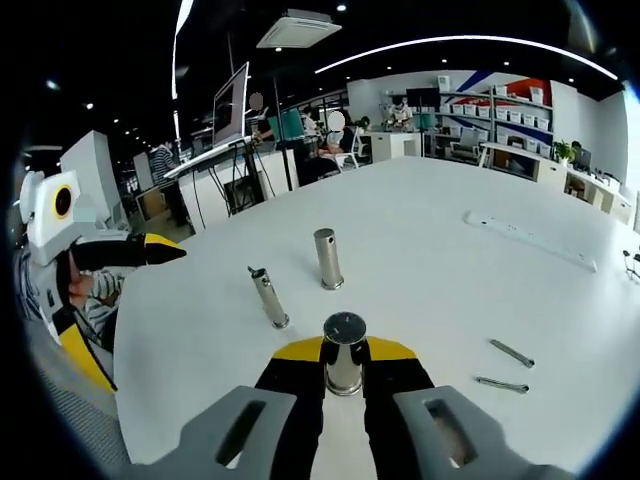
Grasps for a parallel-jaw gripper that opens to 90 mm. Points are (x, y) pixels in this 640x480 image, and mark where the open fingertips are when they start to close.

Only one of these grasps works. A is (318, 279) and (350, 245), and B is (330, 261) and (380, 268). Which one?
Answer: A

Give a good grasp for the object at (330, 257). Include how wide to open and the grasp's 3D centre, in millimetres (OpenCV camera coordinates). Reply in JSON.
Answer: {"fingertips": [[308, 253], [351, 263]], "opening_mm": 52, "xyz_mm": [-5, 13, 216]}

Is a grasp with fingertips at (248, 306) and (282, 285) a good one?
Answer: Yes

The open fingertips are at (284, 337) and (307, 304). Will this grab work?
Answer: No

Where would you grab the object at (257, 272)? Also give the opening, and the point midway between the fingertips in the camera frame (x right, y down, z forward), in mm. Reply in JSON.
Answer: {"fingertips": [[252, 310], [275, 285]], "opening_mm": 35, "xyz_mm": [-62, 47, 178]}

